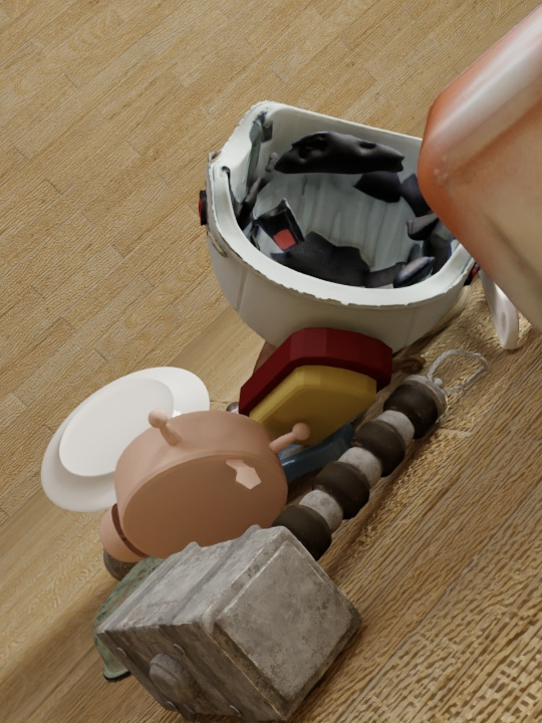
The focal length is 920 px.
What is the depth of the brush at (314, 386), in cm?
73.9
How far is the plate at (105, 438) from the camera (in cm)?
93.5
